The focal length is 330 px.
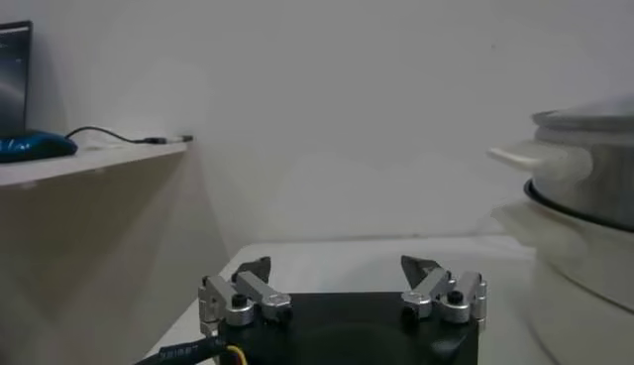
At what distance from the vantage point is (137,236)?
2.257 ft

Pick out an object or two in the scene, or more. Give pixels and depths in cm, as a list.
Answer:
- steamer [583, 199]: 23.8 cm

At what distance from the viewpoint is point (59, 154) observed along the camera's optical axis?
16.59 inches

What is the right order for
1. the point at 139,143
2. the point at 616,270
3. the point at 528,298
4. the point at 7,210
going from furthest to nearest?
the point at 7,210 → the point at 139,143 → the point at 528,298 → the point at 616,270

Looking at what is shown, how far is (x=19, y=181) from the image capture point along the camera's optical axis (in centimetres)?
34.6

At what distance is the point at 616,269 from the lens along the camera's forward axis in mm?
221

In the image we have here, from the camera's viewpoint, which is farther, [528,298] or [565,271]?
[528,298]

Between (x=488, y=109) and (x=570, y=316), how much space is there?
1.245 feet

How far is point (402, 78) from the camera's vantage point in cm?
55.8

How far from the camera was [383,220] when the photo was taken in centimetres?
61.4

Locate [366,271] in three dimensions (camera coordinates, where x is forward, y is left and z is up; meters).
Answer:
(0.495, -0.070, -0.130)

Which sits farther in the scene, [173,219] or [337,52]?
[173,219]

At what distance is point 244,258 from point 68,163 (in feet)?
0.980

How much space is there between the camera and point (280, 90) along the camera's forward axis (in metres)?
0.591

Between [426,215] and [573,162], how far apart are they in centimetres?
37.7

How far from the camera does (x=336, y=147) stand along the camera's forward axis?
0.598 metres

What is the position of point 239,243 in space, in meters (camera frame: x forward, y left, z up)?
(0.662, 0.165, -0.117)

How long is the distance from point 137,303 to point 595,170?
32.58 inches
